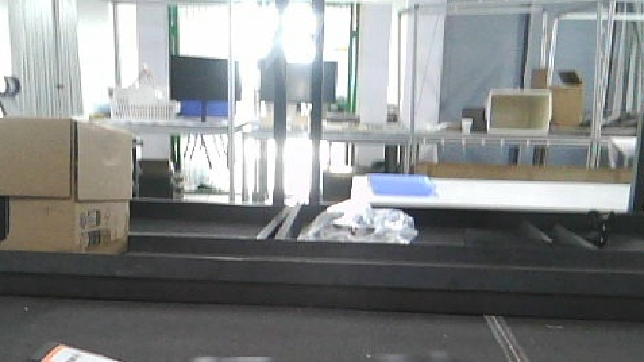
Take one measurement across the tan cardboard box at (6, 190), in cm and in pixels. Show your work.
True size ≈ 21.6 cm
Edges: (5, 249), (8, 118)
Size in pixels = √((8 - 5)² + (249 - 118)²) = 131 px
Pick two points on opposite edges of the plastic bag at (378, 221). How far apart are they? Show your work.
True size ≈ 27.9 cm
Edges: (314, 220), (414, 223)
Size in pixels = √((414 - 314)² + (223 - 220)²) = 100 px
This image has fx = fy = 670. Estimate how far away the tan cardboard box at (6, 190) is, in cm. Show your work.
Distance from the camera = focal length × true size / size in pixels = 670 × 21.6 / 131 = 110.5 cm
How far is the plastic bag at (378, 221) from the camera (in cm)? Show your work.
Distance from the camera = focal length × true size / size in pixels = 670 × 27.9 / 100 = 186.9 cm
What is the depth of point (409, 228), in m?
1.849
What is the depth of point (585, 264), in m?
1.280
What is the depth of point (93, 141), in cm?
115.1
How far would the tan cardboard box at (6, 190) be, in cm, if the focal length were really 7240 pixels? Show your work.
Distance from the camera = focal length × true size / size in pixels = 7240 × 21.6 / 131 = 1193.8 cm
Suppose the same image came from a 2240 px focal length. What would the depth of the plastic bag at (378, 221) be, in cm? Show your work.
Distance from the camera = focal length × true size / size in pixels = 2240 × 27.9 / 100 = 625.0 cm
